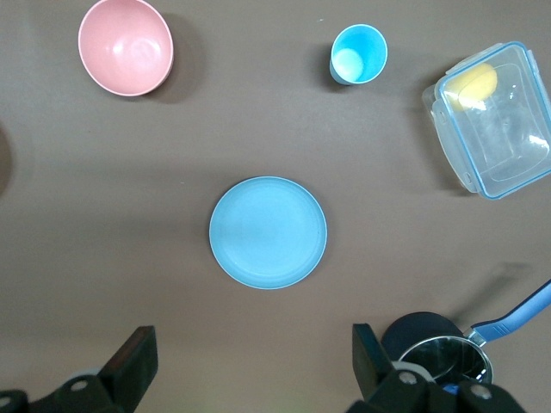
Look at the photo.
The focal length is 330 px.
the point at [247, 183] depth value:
56.3 centimeters
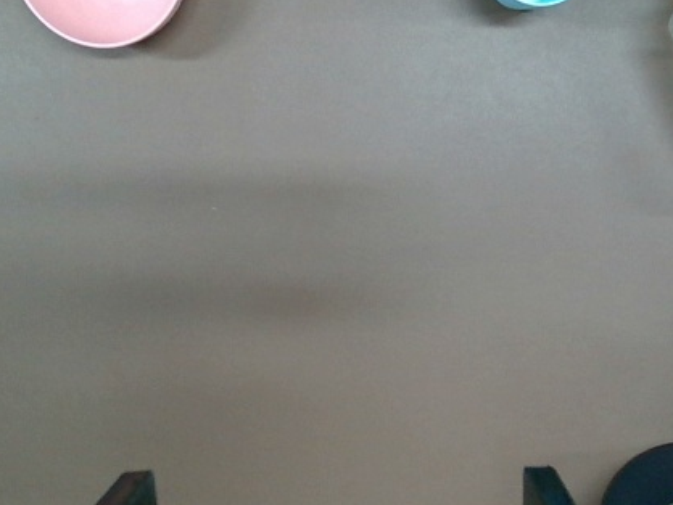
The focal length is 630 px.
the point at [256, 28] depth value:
54.0 centimeters
